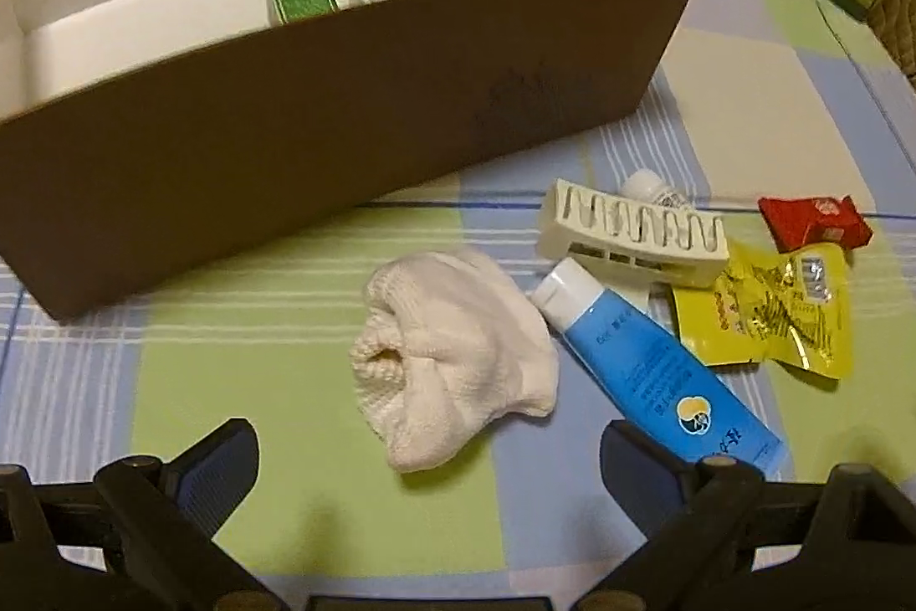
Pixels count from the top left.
Q: Toward which side of the frame must the small red packet be moved to get to the white cloth @ 452,347? Say left or right.
A: left
Q: So to get the white cloth @ 452,347 to the small red packet, are we moving it closer to the camera or farther from the camera?
A: farther
Q: With the gripper fingers opening to 0.05 m, is the white cloth @ 452,347 narrow enough to fit between them? (yes/no)
A: no
Q: In the image, is the small red packet up or down from the white cloth @ 452,347?
A: up
